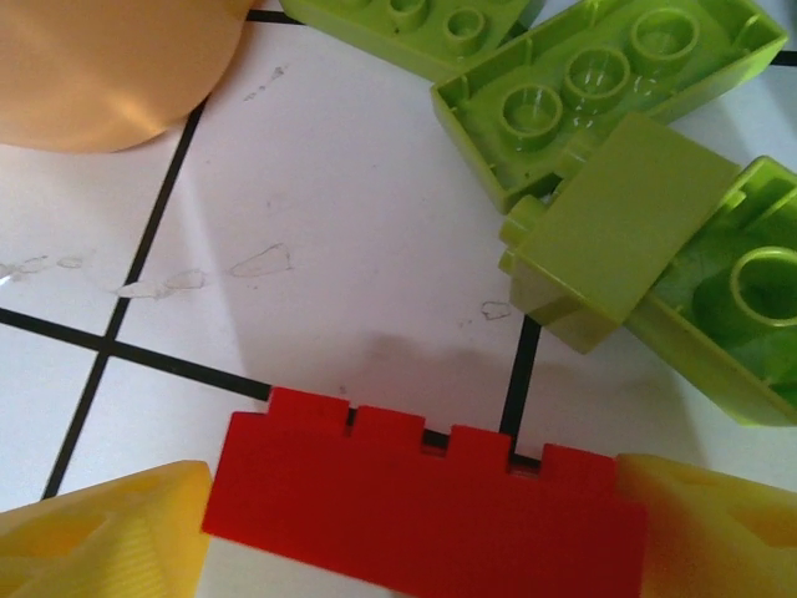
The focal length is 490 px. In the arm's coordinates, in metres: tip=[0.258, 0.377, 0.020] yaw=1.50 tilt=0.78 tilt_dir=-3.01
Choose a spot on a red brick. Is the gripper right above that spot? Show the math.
Red brick: pixel (424, 525)
Spot straight below the gripper: (409, 485)
Error right in the image ≈ 0.006 m
Error up in the image ≈ -0.004 m
Image right, in the arm's axes = (cos(yaw), sin(yaw)) = (cos(1.50), sin(1.50)) = (0.071, 0.997)
Image up, in the arm's axes = (-sin(yaw), cos(yaw)) = (-0.997, 0.071)
Move = error right × image right + error up × image up = 0.006 × (0.071, 0.997) + (-0.004) × (-0.997, 0.071) = (0.004, 0.006) m
Goal = tip + move = (0.258, 0.377) + (0.004, 0.006) = (0.262, 0.383) m
Length of the move = √(0.004² + 0.006²) = 0.007 m
Lined up (within 0.02 m)? 0.007 < 0.02, so yes
